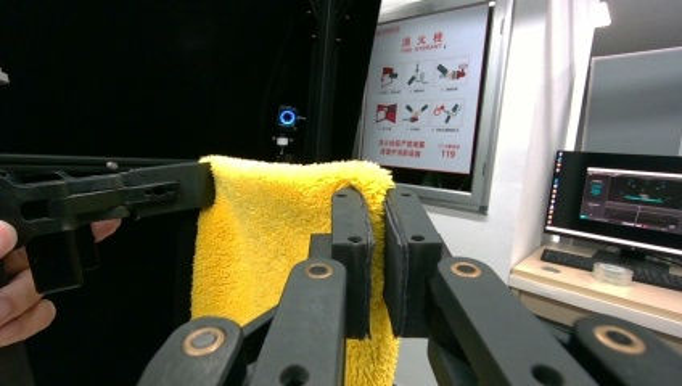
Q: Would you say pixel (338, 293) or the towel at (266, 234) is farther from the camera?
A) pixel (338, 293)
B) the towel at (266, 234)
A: B
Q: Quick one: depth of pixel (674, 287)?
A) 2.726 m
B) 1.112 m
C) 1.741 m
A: B
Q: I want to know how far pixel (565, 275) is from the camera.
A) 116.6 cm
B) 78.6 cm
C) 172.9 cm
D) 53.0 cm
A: A
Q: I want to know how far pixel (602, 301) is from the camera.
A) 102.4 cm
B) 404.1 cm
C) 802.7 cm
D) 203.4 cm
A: A
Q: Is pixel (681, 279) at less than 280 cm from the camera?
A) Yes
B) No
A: A
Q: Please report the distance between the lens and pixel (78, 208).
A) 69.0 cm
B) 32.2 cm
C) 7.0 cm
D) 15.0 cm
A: D
